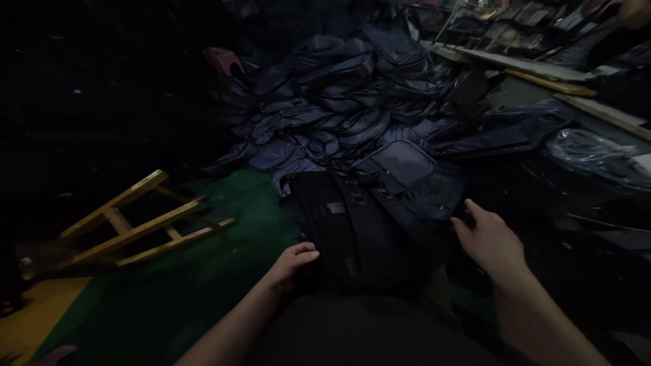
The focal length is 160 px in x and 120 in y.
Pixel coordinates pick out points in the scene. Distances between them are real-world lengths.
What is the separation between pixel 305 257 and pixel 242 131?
1.39 metres

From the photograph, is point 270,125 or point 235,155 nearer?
point 235,155

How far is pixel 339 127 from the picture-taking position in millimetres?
1033

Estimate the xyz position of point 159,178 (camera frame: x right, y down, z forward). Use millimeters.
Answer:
(-719, -36, 674)

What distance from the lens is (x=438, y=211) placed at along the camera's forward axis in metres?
1.02

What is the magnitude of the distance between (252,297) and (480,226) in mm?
404

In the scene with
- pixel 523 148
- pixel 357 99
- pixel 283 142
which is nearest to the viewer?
pixel 523 148

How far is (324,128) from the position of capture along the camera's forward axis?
1059 mm

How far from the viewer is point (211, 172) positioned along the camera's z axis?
1.03 metres

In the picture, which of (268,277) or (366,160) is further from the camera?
(366,160)

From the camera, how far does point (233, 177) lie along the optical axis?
1089mm

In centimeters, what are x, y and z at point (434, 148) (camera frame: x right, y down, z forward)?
(60.4, -28.2, 92.5)

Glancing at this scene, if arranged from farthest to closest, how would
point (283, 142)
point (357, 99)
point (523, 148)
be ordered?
point (283, 142) → point (357, 99) → point (523, 148)

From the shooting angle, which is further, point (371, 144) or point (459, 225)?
point (371, 144)

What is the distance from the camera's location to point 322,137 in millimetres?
1096

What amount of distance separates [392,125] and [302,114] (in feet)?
2.05

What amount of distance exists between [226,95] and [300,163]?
942 mm

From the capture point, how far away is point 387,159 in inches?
35.07

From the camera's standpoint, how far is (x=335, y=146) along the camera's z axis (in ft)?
3.47

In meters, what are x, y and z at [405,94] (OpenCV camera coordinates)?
(0.461, -0.740, 0.985)

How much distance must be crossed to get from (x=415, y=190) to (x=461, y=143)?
404 mm

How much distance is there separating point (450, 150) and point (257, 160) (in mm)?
1180

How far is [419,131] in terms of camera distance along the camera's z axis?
44.60 inches
